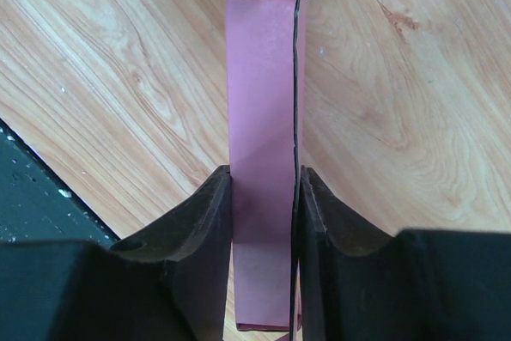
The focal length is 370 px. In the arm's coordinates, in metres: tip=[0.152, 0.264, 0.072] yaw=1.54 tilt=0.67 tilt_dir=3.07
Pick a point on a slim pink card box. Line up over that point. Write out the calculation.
Slim pink card box: at (265, 6)
Going straight down, the gripper lands at: (248, 177)
Gap right in the picture: about 0.007 m
Gap up in the picture: about 0.062 m
Picture right, in the arm's axes = (cos(yaw), sin(yaw)) = (cos(1.54), sin(1.54)) = (0.031, 1.000)
Picture up, in the arm's axes = (-sin(yaw), cos(yaw)) = (-1.000, 0.031)
Move = gap right * picture right + gap up * picture up = 0.007 * (0.031, 1.000) + 0.062 * (-1.000, 0.031) = (-0.062, 0.009) m
Goal = tip + move = (0.152, 0.264) + (-0.062, 0.009) = (0.090, 0.273) m
Distance to move = sqrt((-0.062)^2 + 0.009^2) = 0.063 m
Lined up to begin with (within 0.02 m)? 0.063 >= 0.02, so no
